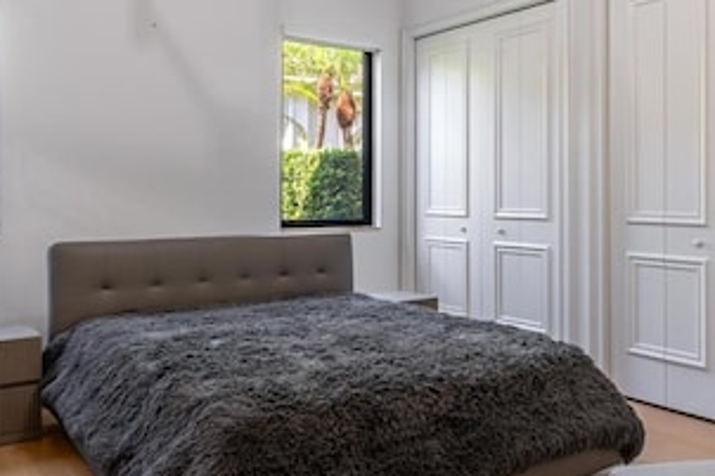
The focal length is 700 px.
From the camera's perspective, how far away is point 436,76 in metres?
4.90

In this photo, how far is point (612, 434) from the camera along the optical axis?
2626 millimetres

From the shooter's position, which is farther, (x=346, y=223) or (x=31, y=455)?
(x=346, y=223)

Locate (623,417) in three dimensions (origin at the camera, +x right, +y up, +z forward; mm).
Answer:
(1030, -687, 2674)

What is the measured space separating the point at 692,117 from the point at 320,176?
2506 millimetres

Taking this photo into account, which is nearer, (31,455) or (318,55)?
(31,455)

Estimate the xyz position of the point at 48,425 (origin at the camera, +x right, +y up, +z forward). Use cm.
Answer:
(-147, -89, 354)

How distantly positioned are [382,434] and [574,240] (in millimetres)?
2235

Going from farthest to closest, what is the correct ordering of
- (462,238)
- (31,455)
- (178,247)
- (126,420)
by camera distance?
(462,238)
(178,247)
(31,455)
(126,420)

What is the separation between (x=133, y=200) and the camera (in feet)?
13.7

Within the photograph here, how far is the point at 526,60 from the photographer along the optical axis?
422 centimetres

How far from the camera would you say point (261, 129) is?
4.57 m

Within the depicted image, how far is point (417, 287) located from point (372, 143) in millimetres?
1113

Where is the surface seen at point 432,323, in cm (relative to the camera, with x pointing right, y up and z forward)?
(35, -38, 322)

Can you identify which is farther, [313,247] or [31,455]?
[313,247]

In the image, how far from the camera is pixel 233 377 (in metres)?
2.37

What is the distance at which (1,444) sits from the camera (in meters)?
3.26

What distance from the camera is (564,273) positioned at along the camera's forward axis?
4.04 meters

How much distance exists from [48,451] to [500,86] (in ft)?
10.5

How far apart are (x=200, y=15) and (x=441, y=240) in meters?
2.17

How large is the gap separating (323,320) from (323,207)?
1733mm

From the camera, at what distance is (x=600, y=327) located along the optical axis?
12.6ft

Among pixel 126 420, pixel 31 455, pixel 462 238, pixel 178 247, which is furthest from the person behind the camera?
pixel 462 238
